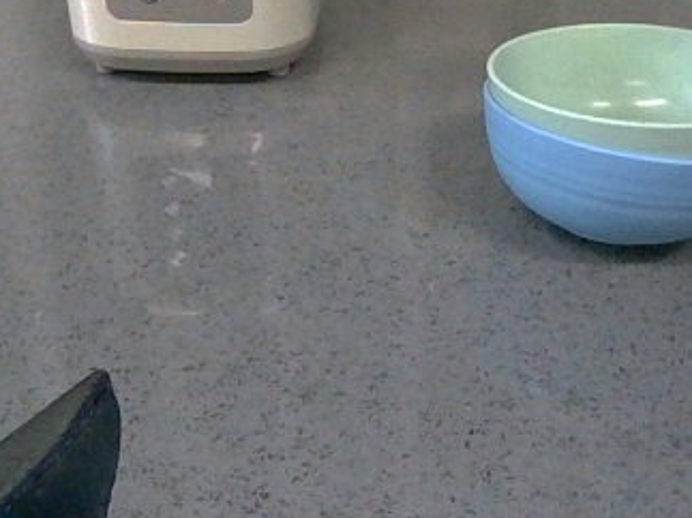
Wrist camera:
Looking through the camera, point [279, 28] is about 50.3 cm away.
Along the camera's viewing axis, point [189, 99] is 51.0 cm out.
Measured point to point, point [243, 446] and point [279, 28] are 29.2 cm apart.
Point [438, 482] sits 27.6 cm from the camera.
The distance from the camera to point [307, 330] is 33.8 cm.
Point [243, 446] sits 28.8 cm from the camera.
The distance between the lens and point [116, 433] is 10.4 cm.
